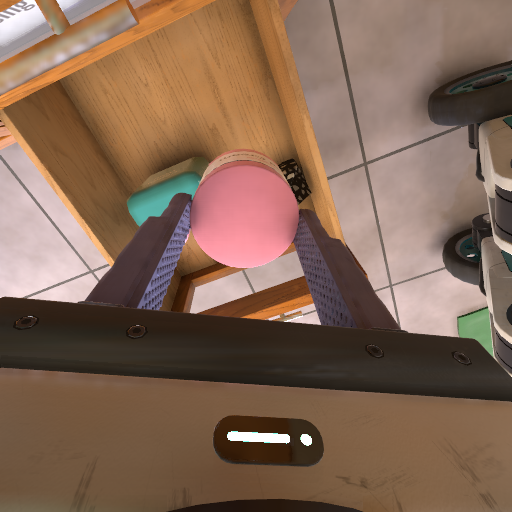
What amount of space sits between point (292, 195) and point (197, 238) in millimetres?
69

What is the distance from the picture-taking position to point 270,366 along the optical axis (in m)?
0.067

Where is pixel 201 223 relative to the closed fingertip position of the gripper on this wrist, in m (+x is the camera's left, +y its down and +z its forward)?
(0.028, 0.005, -0.010)

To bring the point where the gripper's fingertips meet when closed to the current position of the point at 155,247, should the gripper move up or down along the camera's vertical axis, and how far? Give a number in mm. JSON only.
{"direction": "down", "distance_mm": 22}

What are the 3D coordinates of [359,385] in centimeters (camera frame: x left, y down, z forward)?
(-2.3, 2.9, 6.7)

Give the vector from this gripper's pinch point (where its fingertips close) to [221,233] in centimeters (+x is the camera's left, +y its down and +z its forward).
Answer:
(1.5, 1.1, -0.5)

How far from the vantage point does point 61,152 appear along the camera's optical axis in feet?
1.300

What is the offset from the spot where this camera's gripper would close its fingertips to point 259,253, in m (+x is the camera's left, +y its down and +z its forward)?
(-0.010, 0.024, 0.003)

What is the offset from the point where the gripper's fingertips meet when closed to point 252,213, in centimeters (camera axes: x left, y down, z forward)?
(-0.6, -0.1, -1.1)

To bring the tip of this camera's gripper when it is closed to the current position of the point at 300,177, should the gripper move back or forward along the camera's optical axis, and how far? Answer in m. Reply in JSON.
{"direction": "forward", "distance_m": 0.301}

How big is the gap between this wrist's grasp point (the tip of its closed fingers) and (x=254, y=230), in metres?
0.013

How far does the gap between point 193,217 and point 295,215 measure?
0.066 meters

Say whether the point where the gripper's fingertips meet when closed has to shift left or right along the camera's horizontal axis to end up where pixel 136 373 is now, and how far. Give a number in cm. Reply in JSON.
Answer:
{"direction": "left", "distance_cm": 1.7}

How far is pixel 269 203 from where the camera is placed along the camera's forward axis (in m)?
0.193

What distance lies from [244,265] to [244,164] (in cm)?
6.9

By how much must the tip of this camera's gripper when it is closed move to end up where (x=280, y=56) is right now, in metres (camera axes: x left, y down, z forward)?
(-0.035, -0.194, 0.126)

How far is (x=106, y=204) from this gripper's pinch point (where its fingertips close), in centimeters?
33.3

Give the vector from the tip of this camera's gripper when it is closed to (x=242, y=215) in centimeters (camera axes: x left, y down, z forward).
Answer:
(0.1, 0.0, -1.1)

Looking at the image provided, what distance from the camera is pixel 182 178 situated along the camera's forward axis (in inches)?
15.86

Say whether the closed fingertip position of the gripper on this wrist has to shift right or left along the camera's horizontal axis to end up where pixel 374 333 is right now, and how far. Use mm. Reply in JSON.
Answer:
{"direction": "right", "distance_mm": 40}
